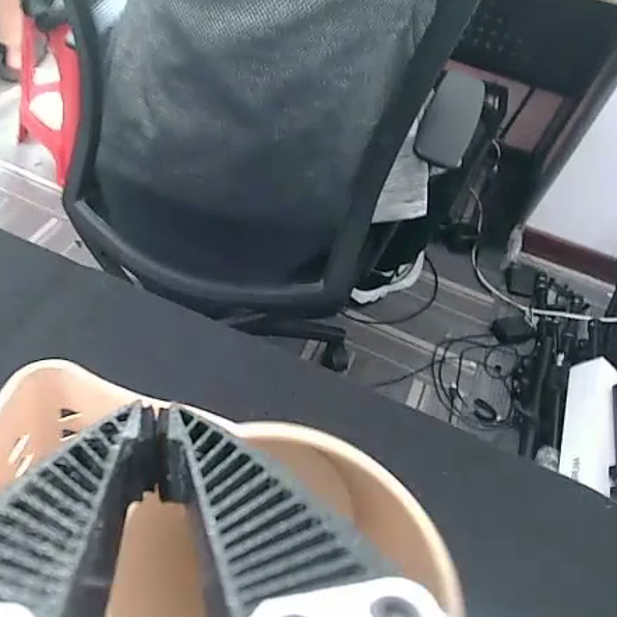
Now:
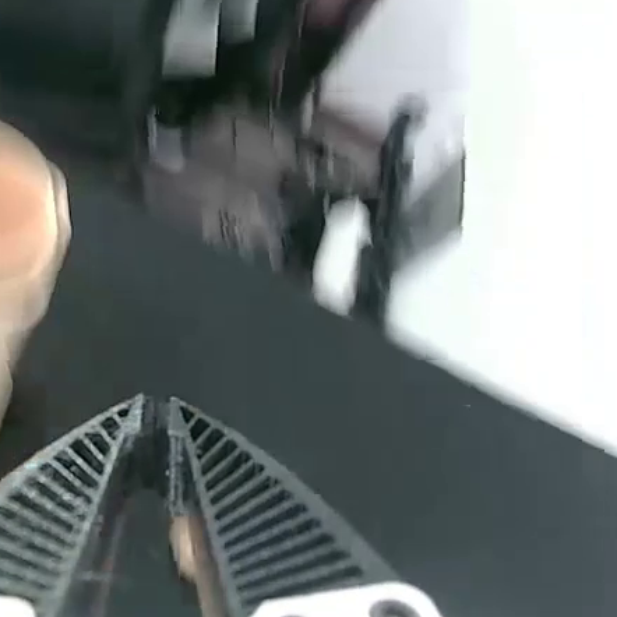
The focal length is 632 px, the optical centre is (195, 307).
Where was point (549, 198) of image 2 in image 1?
out of view
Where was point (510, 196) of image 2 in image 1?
out of view
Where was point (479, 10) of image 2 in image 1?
out of view
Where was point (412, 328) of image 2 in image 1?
out of view
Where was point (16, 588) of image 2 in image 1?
on the gripper
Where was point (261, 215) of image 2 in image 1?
[494, 389]
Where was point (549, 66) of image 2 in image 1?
out of view
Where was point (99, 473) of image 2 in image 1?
on the gripper
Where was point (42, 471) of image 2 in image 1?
on the gripper
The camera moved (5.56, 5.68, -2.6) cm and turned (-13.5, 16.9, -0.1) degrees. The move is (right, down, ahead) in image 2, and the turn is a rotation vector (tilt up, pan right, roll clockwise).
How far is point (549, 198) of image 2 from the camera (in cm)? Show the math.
In image 1: out of view, so can't triangulate
Depth ~ 103.0 cm
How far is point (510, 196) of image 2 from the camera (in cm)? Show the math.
In image 1: out of view, so can't triangulate
Depth ~ 110.0 cm
